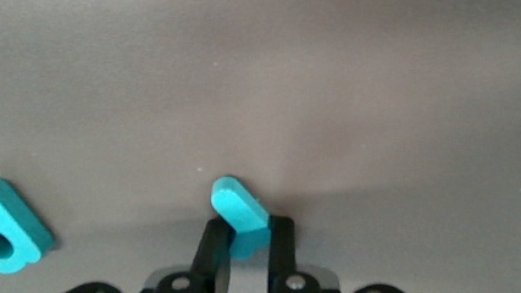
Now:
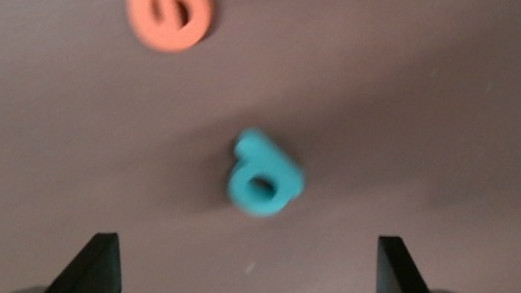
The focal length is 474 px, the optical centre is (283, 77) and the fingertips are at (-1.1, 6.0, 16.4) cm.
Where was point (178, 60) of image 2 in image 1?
out of view
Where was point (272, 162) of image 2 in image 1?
[9, 220]
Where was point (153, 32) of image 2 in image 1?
out of view
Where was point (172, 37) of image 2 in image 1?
out of view
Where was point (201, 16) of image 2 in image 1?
out of view
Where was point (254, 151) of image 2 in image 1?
out of view
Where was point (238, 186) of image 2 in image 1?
out of view
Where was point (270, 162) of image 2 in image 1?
[6, 220]
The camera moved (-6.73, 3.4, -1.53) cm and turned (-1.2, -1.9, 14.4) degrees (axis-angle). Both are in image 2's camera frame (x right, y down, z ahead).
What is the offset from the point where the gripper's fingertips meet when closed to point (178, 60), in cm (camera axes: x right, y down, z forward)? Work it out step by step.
Match in image 1: out of view, so can't triangulate
Depth: about 16.8 cm
Right of the camera = (x - centre x) * depth / focal length = (178 - 283) * 16.8 / 474 = -3.7 cm
Down from the camera = (y - centre y) * depth / focal length = (60 - 77) * 16.8 / 474 = -0.6 cm
Offset = (right, down, depth) - fingertips = (-3.7, -0.6, 16.8) - (-1.1, 6.0, 16.4) = (-2.6, -6.6, 0.4) cm
Would closing now pinch that exact spot? no
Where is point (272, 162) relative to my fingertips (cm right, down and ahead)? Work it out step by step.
Match in image 1: (9, 220)
Lens distortion: small
Corrected for the turn = (9, 220) rotated by (1.2, 1.9, -14.4) degrees = (73, 267)
Disparity in x = 73 - 272 = -199 px
Pixels from centre = 73 - 283 = -210 px
Depth = (focal length * move right - pixels from centre * move ahead) / disparity = (474 * (-6.73) - (-210) * (-1.53)) / (-199) = (-3190.02 - 321.3) / (-199) = -3511.32 / (-199) = 17.6 cm
Right of the camera = (x - centre x) * depth / focal length = (272 - 283) * 17.6 / 474 = -0.4 cm
Down from the camera = (y - centre y) * depth / focal length = (162 - 77) * 17.6 / 474 = 3.2 cm
Offset = (right, down, depth) - fingertips = (-0.4, 3.2, 17.6) - (-1.1, 6.0, 16.4) = (0.7, -2.8, 1.2) cm
Would closing now pinch that exact spot? no
